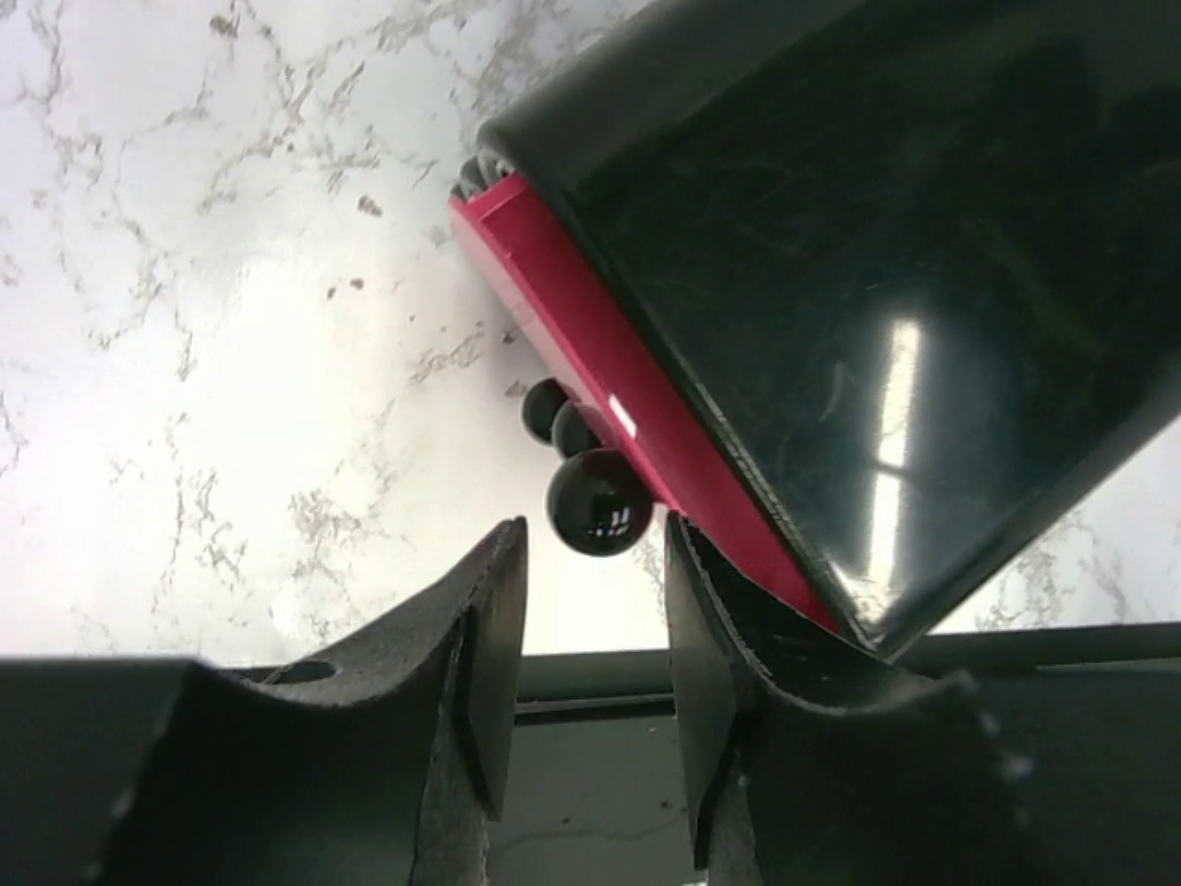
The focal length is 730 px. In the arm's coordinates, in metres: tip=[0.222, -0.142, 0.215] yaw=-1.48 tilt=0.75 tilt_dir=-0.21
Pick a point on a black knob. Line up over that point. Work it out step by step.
Black knob: at (596, 502)
Going straight down, the gripper lands at: (482, 414)
Error right in the image ≈ 0.014 m
Error up in the image ≈ -0.006 m
Image right, in the arm's axes = (cos(yaw), sin(yaw)) = (cos(-1.48), sin(-1.48)) = (0.091, -0.996)
Image up, in the arm's axes = (-sin(yaw), cos(yaw)) = (0.996, 0.091)
Move = error right × image right + error up × image up = 0.014 × (0.091, -0.996) + (-0.006) × (0.996, 0.091) = (-0.005, -0.014) m
Goal = tip + move = (0.222, -0.142) + (-0.005, -0.014) = (0.217, -0.156) m
Distance to move = √((-0.005)² + (-0.014)²) = 0.015 m
Lined up before moving (within 0.02 m)? 0.015 < 0.02, so yes
